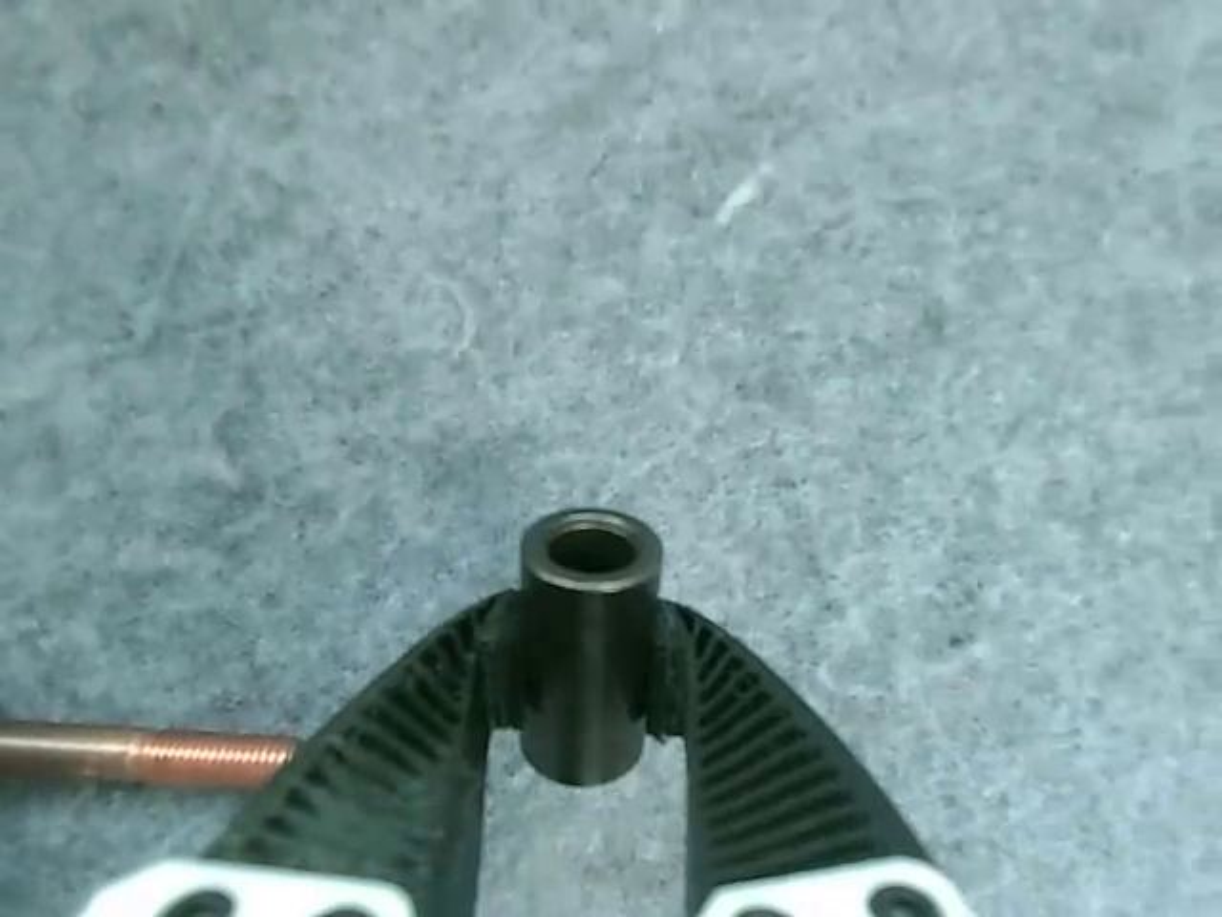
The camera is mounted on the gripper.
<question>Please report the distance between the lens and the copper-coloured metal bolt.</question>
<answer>Around 15.5 cm.</answer>
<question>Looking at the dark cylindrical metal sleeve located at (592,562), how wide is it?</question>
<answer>Approximately 1.8 cm.</answer>
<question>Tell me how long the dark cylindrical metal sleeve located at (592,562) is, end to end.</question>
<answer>I'd put the dark cylindrical metal sleeve located at (592,562) at 3.9 cm.</answer>
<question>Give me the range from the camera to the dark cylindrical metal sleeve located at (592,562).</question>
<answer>Looks like 12.0 cm.</answer>
